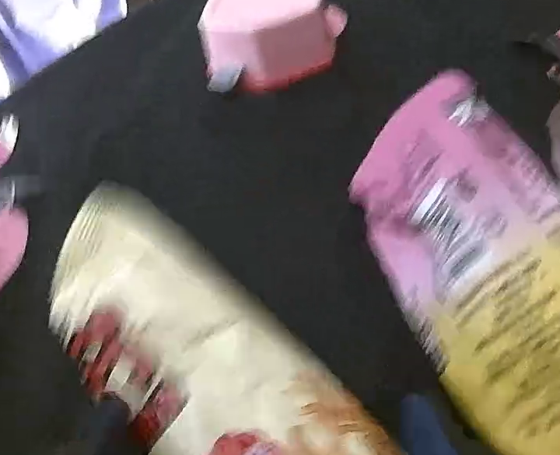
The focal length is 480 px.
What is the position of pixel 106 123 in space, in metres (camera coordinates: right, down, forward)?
(-0.088, -0.055, 0.232)

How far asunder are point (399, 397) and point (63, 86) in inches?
10.13

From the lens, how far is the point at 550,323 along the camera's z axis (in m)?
0.105

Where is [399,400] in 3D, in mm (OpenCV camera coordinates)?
(34, 48, 128)

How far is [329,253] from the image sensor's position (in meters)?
0.163

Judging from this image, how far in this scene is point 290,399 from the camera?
104 millimetres

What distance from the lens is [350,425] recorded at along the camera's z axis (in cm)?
10.1

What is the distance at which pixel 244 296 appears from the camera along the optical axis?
0.157 m

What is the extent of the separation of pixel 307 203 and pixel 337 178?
1.7cm

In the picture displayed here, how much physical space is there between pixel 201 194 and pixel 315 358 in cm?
8.4

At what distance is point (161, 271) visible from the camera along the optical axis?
0.129 meters

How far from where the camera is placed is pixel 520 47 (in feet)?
0.733

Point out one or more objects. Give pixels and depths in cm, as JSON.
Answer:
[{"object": "cream-and-red wrapper", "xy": [257, 417], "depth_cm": 10.1}, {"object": "pink-and-yellow wrapper", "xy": [505, 285], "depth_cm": 11.3}, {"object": "pink hexagonal box", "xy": [272, 28], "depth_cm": 20.4}]

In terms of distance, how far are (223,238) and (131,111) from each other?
10.4 centimetres

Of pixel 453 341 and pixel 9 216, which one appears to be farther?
pixel 9 216

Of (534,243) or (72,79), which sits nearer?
(534,243)

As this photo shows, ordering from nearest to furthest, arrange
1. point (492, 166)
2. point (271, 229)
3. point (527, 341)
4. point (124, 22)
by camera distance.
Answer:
1. point (527, 341)
2. point (492, 166)
3. point (271, 229)
4. point (124, 22)

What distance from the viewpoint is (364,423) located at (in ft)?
0.340
